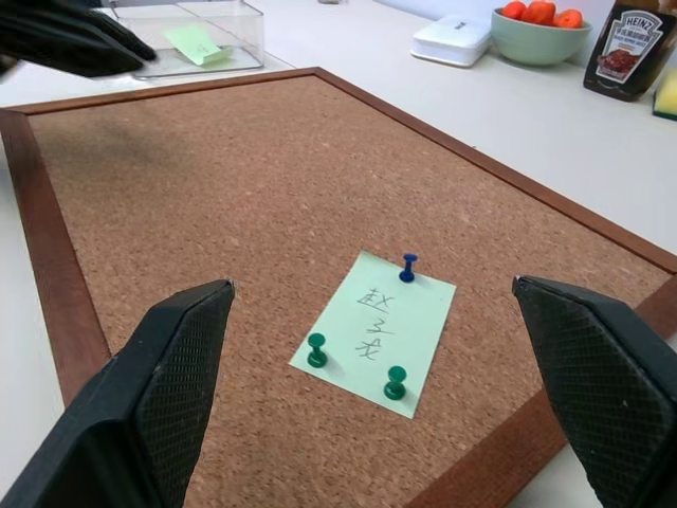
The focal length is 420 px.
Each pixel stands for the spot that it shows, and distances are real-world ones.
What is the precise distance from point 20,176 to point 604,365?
0.30 meters

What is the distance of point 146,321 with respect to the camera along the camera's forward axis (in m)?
0.07

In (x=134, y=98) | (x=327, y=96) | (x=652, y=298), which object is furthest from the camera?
(x=327, y=96)

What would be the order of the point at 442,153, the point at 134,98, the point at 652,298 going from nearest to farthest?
the point at 652,298, the point at 442,153, the point at 134,98

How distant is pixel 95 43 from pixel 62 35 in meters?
0.01

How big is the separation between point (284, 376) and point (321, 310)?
37mm

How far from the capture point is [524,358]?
176 millimetres

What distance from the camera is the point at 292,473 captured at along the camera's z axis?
133mm

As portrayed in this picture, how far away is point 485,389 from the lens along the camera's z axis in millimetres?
163

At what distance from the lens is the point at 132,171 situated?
26.2 centimetres

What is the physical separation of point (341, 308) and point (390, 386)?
0.145 ft

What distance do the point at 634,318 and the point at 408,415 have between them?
0.311ft

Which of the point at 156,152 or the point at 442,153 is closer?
the point at 156,152

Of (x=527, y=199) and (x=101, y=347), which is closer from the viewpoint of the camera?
(x=101, y=347)

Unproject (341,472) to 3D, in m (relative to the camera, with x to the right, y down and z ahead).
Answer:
(0.002, 0.070, 0.134)

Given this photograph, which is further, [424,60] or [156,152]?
[424,60]

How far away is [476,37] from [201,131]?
1.411ft

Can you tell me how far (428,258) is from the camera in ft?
0.72

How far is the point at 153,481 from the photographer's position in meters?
0.06

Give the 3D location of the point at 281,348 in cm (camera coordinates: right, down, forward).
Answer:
(-2.1, 3.7, 16.9)

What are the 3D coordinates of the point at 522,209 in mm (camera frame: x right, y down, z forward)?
(121, -30, 267)

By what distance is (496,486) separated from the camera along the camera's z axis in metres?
0.13

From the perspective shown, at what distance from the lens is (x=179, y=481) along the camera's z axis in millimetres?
69
